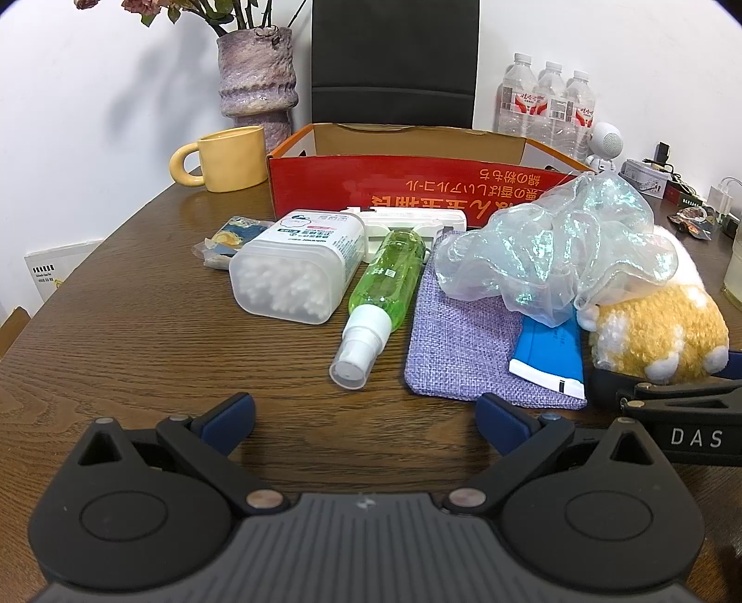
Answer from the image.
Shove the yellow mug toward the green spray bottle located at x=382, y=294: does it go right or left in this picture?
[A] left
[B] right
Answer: B
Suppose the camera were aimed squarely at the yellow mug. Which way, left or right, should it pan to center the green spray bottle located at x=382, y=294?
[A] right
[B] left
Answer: A
